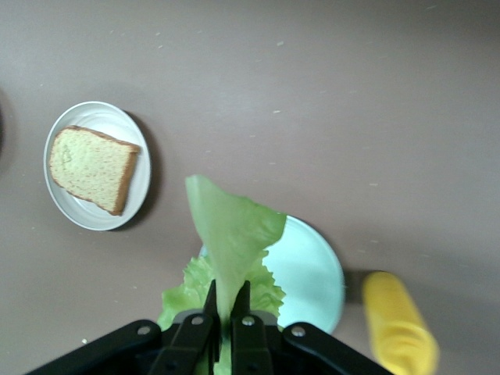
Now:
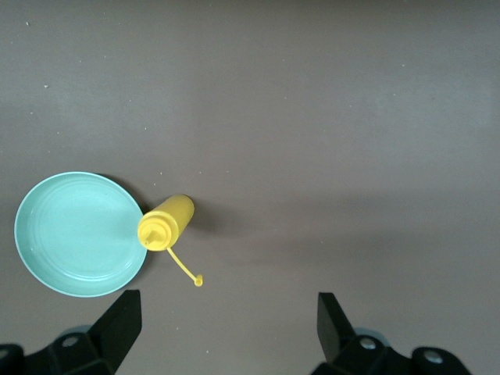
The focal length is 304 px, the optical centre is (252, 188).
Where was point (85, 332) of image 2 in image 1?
on the gripper
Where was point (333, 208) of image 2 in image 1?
out of view
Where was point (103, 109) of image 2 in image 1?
[331, 150]
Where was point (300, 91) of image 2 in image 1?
out of view
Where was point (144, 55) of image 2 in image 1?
[403, 98]
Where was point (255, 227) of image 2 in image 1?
[481, 349]
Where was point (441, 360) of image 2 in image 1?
on the gripper
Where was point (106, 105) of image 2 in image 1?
[336, 146]
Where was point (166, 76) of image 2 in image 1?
[423, 128]
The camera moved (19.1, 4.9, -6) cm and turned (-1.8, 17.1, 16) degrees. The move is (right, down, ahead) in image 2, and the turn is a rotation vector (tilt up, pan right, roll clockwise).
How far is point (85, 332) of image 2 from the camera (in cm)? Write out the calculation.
In image 1: it moves with the camera, so can't triangulate
Depth ≈ 11.3 cm
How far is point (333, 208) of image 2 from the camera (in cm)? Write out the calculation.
In image 1: out of view, so can't triangulate
Depth ≈ 49.5 cm
